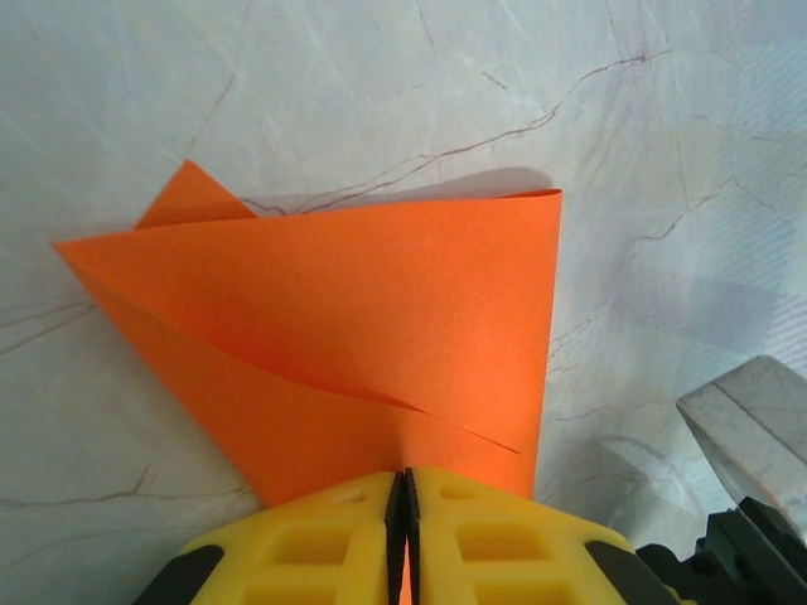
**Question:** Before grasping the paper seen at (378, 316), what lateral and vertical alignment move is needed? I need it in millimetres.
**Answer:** 4 mm to the left and 36 mm up to line up with the paper seen at (378, 316).

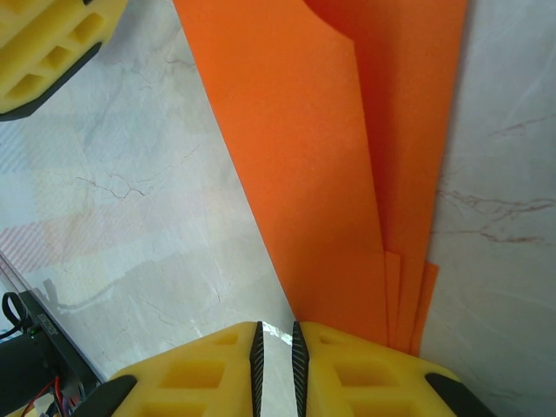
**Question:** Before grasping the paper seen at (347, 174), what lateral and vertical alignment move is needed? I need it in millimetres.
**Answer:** 14 mm to the right and 47 mm up to line up with the paper seen at (347, 174).

